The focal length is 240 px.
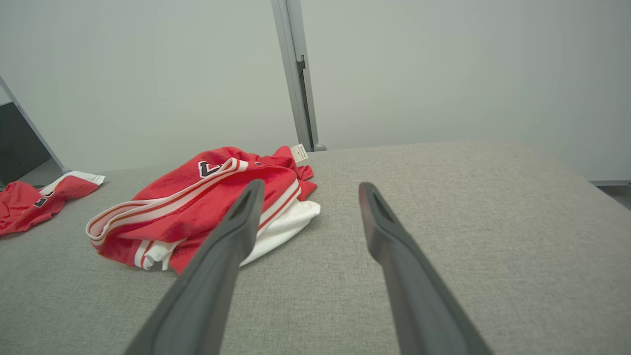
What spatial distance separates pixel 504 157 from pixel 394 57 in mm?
365

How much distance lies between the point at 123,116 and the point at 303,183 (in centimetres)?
78.4

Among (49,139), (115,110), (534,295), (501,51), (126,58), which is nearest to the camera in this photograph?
(534,295)

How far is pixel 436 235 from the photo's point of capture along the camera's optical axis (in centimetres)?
24.7

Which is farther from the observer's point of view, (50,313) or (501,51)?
(501,51)

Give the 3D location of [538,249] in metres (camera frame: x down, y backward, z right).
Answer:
(0.072, -0.220, 0.213)

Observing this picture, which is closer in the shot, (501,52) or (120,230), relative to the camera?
(120,230)

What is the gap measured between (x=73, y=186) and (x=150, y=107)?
40.9 cm

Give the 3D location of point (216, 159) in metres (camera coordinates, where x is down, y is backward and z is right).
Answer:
(-0.018, -0.303, -0.123)

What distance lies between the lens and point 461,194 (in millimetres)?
296

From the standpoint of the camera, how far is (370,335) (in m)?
0.180

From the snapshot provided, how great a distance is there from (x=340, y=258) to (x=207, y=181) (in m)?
0.159

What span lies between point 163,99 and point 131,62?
4.93 inches

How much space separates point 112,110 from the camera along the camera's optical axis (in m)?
0.767

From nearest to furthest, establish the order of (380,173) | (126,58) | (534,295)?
(534,295)
(380,173)
(126,58)

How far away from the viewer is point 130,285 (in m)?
0.243

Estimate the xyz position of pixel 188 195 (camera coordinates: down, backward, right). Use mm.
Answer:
(21, -251, -131)

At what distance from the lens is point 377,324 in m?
0.186

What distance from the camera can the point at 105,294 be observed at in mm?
239

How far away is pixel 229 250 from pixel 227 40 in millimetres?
690

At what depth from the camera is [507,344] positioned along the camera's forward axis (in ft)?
0.537

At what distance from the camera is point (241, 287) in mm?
225

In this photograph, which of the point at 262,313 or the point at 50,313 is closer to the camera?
the point at 262,313
